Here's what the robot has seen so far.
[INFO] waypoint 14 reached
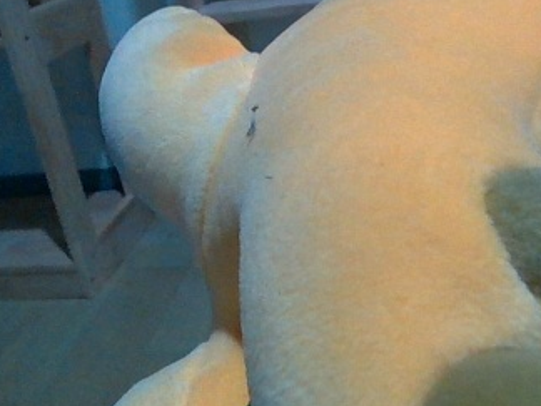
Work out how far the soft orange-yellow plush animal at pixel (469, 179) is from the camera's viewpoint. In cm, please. 7.2
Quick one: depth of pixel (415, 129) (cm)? 7.7
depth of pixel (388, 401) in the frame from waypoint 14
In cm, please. 6.2
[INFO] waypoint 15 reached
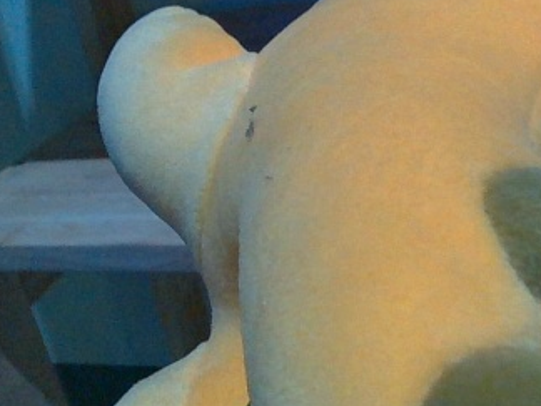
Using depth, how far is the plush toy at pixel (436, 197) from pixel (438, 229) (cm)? 0.4
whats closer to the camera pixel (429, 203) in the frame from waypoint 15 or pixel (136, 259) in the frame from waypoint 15 pixel (429, 203) in the frame from waypoint 15
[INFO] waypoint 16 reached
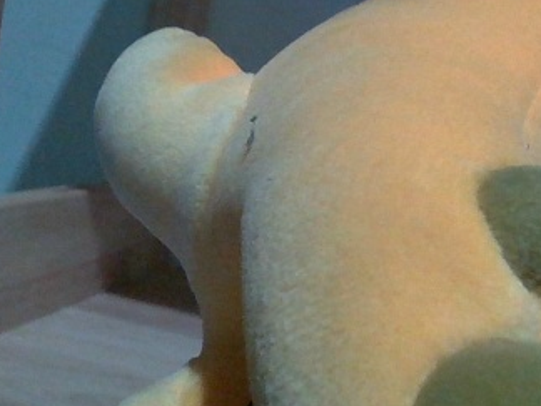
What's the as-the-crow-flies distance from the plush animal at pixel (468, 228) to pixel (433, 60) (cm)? 3.7
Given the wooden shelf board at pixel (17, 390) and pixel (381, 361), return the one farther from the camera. wooden shelf board at pixel (17, 390)
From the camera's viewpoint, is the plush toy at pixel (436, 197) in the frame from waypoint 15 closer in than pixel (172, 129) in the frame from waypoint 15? yep
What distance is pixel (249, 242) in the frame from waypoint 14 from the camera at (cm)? 8.3
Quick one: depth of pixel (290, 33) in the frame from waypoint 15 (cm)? 12.4
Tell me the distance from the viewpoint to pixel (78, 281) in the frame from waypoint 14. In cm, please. 115.8
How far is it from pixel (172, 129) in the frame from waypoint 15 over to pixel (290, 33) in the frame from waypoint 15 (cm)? 3.3
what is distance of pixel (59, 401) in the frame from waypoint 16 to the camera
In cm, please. 30.8
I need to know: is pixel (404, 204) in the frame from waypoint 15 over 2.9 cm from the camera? yep
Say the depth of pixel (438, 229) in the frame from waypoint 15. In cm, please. 6.6
